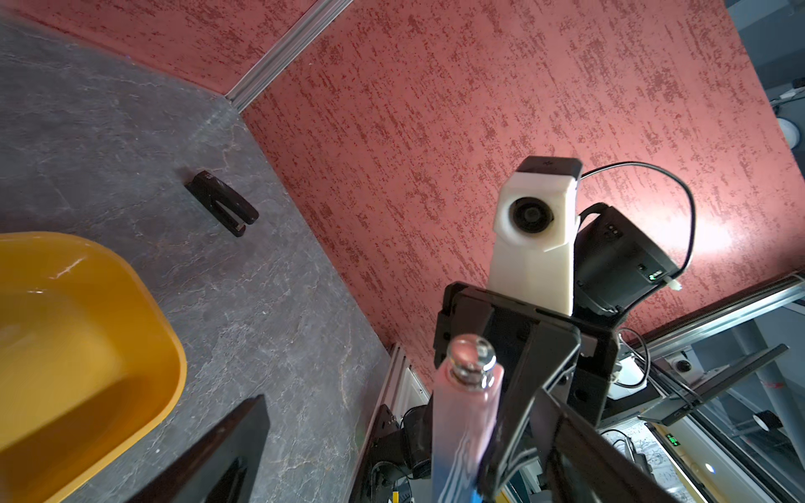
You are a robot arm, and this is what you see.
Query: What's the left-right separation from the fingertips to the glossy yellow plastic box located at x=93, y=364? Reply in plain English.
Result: 10.7 inches left, roughly.
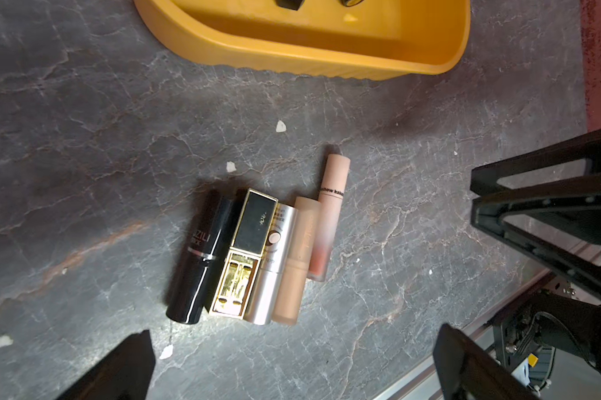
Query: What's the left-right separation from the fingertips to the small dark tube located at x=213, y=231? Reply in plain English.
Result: 1.9 inches left, roughly.
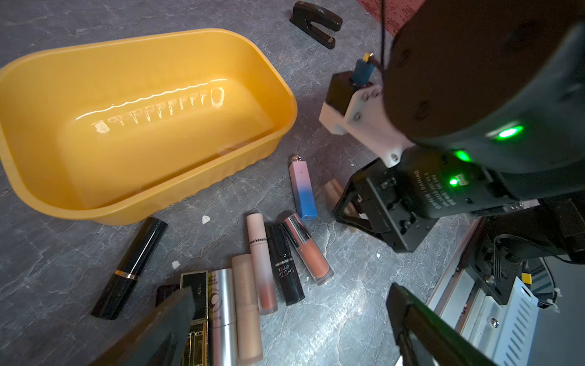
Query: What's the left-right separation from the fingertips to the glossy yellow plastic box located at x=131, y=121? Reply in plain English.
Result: 7.4 inches left, roughly.
